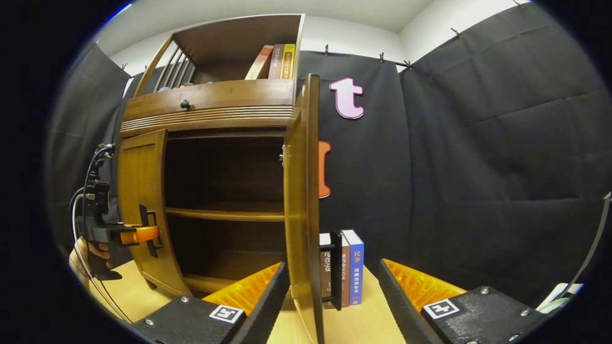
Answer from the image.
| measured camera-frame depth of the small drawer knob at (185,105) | 44.3 cm |
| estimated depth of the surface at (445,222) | 77.9 cm |
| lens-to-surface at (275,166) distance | 90.3 cm |
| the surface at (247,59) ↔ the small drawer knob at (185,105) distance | 69.6 cm |
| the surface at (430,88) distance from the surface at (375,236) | 108.6 cm |
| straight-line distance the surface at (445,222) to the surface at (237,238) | 106.2 cm |
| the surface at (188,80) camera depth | 89.2 cm |
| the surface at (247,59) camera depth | 91.4 cm |
